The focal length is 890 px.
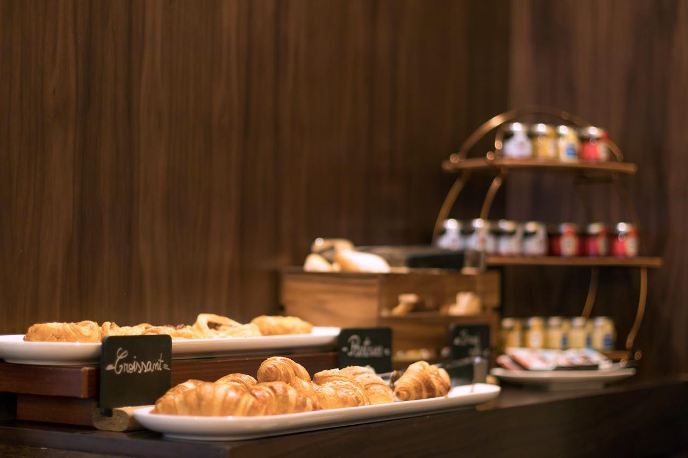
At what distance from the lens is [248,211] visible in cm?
216

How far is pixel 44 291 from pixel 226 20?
79 cm

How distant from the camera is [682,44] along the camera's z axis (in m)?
2.93

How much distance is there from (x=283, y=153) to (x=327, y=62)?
1.05ft

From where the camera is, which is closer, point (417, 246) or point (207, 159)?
point (207, 159)

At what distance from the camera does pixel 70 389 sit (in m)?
1.38

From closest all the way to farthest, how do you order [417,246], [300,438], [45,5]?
[300,438] → [45,5] → [417,246]

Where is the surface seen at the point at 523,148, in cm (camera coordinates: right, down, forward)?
(53, -24, 262)

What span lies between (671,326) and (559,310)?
36cm

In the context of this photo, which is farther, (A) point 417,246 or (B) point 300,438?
(A) point 417,246

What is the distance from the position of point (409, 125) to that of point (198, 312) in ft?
3.24

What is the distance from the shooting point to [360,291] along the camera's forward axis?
207cm

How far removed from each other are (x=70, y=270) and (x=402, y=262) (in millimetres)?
883

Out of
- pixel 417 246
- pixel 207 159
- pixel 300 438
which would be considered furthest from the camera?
pixel 417 246

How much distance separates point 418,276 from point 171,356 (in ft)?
2.61

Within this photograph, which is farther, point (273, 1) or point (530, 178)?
point (530, 178)

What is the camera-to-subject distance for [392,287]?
2080 millimetres

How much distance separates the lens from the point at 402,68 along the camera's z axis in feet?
8.75

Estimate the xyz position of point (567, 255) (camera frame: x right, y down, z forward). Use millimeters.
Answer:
(672, 81, 2682)

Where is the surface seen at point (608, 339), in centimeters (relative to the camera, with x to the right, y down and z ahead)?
(81, 34, 275)

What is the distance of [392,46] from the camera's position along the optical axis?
2.63 meters

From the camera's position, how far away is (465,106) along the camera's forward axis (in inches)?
115

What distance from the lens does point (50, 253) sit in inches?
66.8
